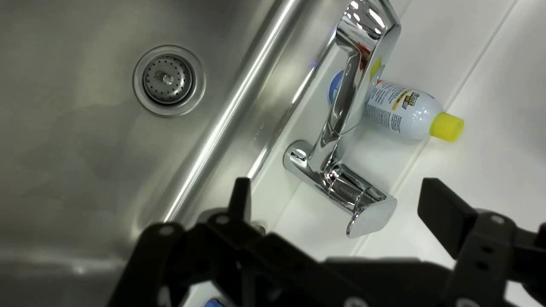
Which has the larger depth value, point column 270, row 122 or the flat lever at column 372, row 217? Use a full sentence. Of point column 270, row 122 and the flat lever at column 372, row 217, the one with the larger depth is point column 270, row 122.
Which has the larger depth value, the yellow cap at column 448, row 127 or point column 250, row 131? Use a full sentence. Of the yellow cap at column 448, row 127 and point column 250, row 131, the one with the larger depth is point column 250, row 131.
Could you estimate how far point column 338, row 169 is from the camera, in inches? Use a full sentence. Looking through the camera, point column 338, row 169 is about 17.9 in away.
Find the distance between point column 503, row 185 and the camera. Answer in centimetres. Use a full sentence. The z-distance from the camera to point column 503, row 185 is 39.7 cm.
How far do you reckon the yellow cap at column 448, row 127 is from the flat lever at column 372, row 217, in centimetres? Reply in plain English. Straight-line distance, the yellow cap at column 448, row 127 to the flat lever at column 372, row 217: 15.1 cm.
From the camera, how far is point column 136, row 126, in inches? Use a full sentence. Point column 136, row 126 appears at a camera distance of 20.8 in.
